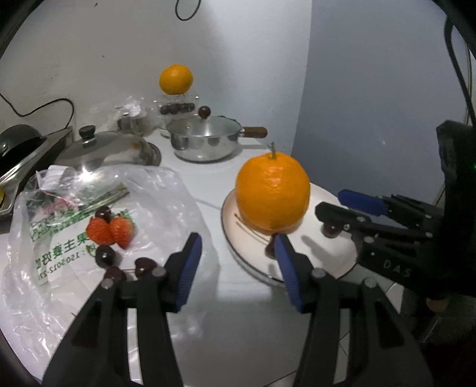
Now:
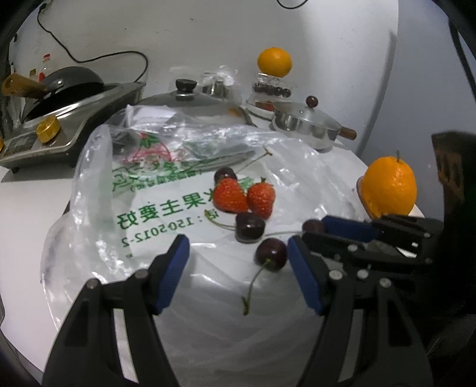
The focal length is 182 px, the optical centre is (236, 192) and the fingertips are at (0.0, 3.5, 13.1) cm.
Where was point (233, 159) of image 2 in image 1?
[115, 196]
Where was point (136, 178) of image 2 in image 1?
[50, 226]
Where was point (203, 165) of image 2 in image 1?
[93, 206]
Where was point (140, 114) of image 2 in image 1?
[47, 174]
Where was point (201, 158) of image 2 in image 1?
[88, 201]
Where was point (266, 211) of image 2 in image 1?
[119, 241]
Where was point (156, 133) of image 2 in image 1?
[55, 189]
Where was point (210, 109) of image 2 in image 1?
[112, 147]
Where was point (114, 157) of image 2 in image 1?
[38, 212]
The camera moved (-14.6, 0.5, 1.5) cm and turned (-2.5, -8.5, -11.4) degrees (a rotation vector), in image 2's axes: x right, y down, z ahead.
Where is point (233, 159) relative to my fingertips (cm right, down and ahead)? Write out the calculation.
Match in image 1: (115, 196)
Lens distortion: too large to triangulate
Depth ~ 23.5 cm
Right of the camera = (x - centre x) * depth / focal length = (233 - 236) * 23.5 / 182 = -0.4 cm
Down from the camera = (y - centre y) * depth / focal length = (159 - 192) * 23.5 / 182 = -4.3 cm
Offset = (right, down, depth) - fingertips = (-0.4, -4.3, 23.5) - (0.0, 3.5, 13.1) = (-0.4, -7.8, 10.4) cm
Is that point where the fingertips would close? no
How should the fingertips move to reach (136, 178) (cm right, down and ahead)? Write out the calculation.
Match in image 1: (50, 226)
Lens distortion: too large to triangulate
Depth ~ 19.3 cm
Right of the camera ~ -11.8 cm
Down from the camera ~ -1.7 cm
Offset = (right, down, depth) - fingertips = (-11.8, -1.7, 19.3) - (0.0, 3.5, 13.1) = (-11.8, -5.2, 6.2) cm
Is that point where the fingertips would close? no
